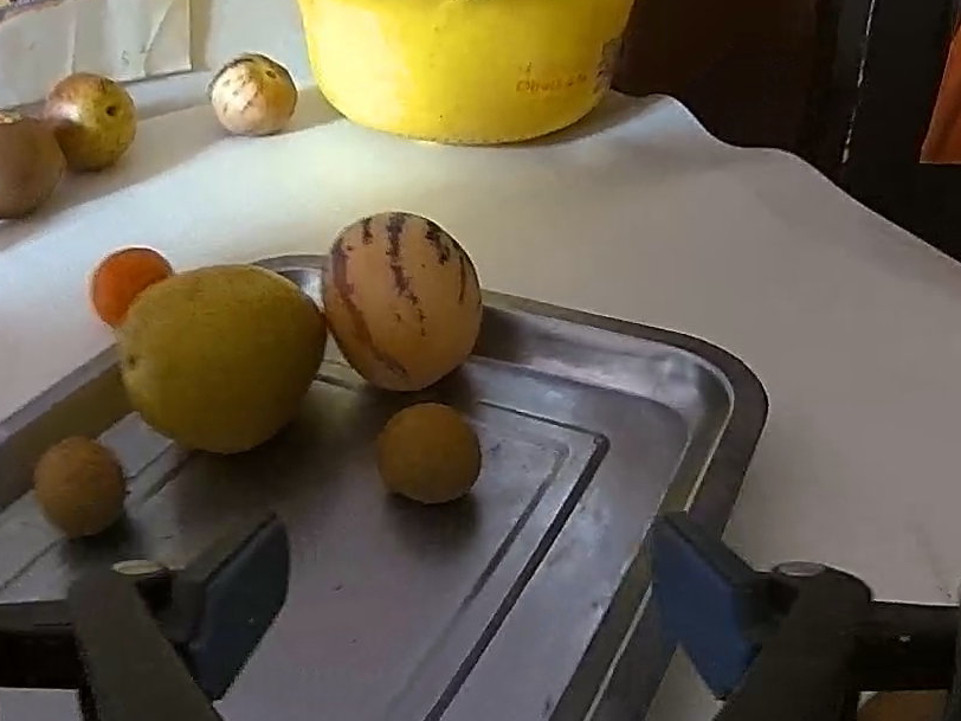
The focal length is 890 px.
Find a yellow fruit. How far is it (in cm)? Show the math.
Location: (219, 347)
Opposite edges: (129, 309), (304, 396)
Span in pixels = √((304 - 129)² + (396 - 309)²) = 195 px
Actual span ≈ 5.7 cm
Depth = focal length · actual span / span in pixels = 890 · 5.7 / 195 = 26.0 cm
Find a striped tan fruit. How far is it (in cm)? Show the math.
Location: (397, 288)
Opposite edges: (360, 221), (443, 375)
Span in pixels = √((443 - 360)² + (375 - 221)²) = 175 px
Actual span ≈ 5.4 cm
Depth = focal length · actual span / span in pixels = 890 · 5.4 / 175 = 27.5 cm
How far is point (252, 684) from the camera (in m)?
0.191
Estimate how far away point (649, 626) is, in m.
0.185
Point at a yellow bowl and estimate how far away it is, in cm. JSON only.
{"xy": [410, 58], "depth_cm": 41.6}
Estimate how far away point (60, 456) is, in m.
0.225
